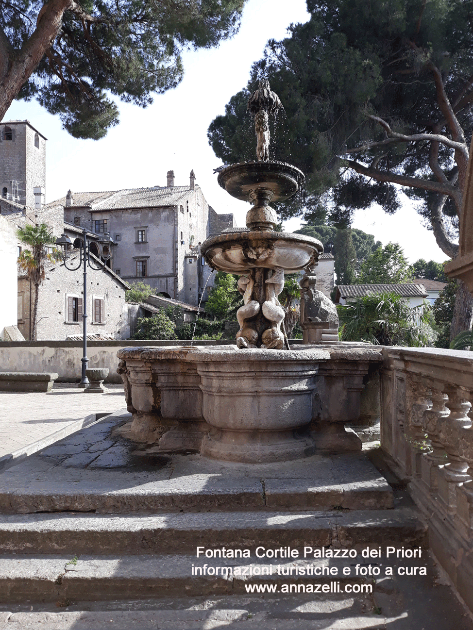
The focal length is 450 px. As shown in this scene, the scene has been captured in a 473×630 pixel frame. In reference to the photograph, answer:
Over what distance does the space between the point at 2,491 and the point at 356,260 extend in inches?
2065

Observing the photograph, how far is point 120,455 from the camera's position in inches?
147

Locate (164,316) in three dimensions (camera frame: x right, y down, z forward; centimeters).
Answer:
(-444, 8, 2792)

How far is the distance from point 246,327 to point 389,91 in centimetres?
1295

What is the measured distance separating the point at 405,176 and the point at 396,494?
1340 centimetres

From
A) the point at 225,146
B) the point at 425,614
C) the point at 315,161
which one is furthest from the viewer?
the point at 225,146

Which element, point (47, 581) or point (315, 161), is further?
point (315, 161)

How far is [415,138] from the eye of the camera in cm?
1276

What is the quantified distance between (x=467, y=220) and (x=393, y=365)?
1380 millimetres

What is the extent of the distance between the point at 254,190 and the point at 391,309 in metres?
8.78

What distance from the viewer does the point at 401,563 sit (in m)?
2.38

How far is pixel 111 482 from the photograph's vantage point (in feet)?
10.0

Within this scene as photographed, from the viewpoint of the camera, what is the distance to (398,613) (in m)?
2.03

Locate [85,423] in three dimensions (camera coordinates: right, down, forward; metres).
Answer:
(-2.17, 1.56, 6.46)

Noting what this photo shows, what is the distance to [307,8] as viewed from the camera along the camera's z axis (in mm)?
15139

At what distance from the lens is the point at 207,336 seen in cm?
2521

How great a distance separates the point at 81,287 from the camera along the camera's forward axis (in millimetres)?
27268

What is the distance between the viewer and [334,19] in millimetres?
14177

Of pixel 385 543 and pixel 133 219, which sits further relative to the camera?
pixel 133 219

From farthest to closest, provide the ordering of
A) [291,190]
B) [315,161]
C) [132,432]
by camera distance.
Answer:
[315,161]
[291,190]
[132,432]

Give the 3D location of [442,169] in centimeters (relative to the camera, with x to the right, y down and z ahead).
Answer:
(702, -497, 1540)

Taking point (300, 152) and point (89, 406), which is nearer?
point (89, 406)

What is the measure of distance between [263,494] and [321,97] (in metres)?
12.8
